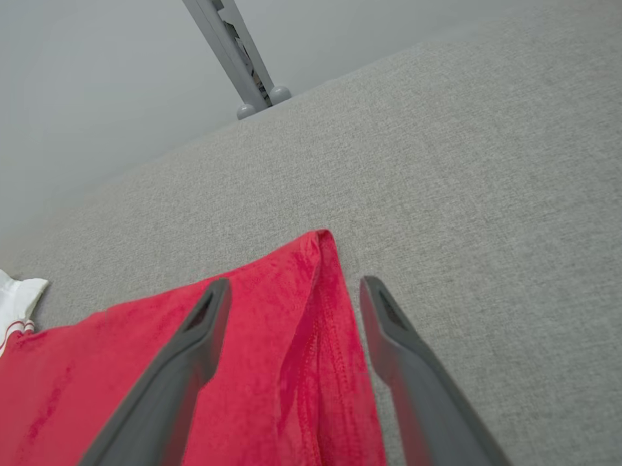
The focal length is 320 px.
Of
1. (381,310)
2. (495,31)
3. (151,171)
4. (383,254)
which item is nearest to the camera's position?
(381,310)

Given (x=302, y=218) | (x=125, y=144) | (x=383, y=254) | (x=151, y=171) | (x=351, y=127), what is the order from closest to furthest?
1. (x=383, y=254)
2. (x=302, y=218)
3. (x=351, y=127)
4. (x=151, y=171)
5. (x=125, y=144)

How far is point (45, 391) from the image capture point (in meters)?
0.204

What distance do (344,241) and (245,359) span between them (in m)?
0.091

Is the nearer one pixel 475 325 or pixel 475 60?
pixel 475 325

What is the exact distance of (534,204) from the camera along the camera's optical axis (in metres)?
0.178

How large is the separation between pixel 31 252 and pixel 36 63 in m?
0.358

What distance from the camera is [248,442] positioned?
14.8 cm

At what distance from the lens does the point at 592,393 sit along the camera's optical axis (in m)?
0.126

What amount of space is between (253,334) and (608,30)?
329 mm

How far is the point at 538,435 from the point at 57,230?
461 mm

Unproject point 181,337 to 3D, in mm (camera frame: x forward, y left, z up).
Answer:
(76, 33, -26)

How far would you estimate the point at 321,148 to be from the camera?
10.31 inches

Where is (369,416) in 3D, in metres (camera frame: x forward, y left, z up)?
(0.141, -0.027, -0.084)

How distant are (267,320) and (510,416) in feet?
0.403

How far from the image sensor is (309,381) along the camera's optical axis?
0.506 feet

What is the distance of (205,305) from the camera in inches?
3.51

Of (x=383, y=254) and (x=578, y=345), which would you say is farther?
(x=383, y=254)

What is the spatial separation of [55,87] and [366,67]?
0.539 meters

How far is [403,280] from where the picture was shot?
0.174 metres

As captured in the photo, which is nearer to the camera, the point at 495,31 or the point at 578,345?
the point at 578,345

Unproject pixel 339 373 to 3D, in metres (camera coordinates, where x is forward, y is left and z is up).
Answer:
(0.154, -0.014, -0.070)

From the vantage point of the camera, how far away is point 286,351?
165 mm
